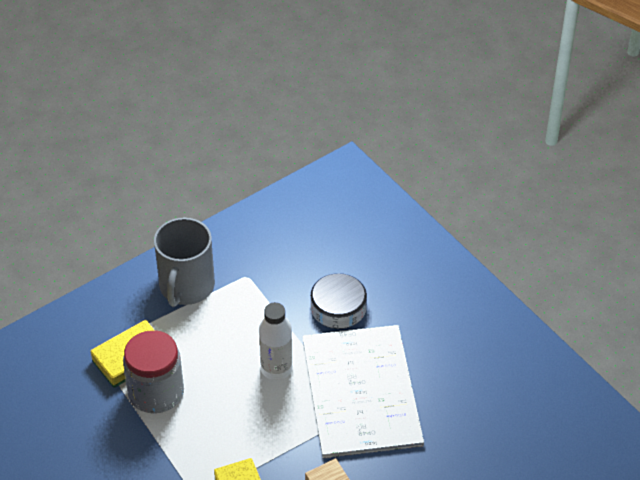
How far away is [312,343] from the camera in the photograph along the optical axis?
2313 mm

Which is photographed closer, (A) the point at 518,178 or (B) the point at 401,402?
(B) the point at 401,402

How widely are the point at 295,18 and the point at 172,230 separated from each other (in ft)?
5.370

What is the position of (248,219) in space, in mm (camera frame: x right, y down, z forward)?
(-114, -33, 2488)

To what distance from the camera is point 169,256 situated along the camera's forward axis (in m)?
2.397

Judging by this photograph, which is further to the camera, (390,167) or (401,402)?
(390,167)

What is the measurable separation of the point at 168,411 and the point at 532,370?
53.3cm

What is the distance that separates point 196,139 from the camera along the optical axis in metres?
3.621

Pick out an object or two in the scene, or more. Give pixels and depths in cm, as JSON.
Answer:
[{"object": "jar", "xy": [153, 371], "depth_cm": 216.7}, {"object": "bottle", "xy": [275, 343], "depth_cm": 221.4}]

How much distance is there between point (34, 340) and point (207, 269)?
10.93 inches

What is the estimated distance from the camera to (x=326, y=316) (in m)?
2.324

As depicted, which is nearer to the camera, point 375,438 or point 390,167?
point 375,438

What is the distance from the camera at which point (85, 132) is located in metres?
3.636

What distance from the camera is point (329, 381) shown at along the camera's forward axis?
7.440 ft

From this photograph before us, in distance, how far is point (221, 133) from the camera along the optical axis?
3634 millimetres

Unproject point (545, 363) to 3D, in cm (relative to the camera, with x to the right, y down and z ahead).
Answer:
(33.1, 18.2, 230.2)

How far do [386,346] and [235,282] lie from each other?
0.860ft

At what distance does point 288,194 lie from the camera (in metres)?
2.523
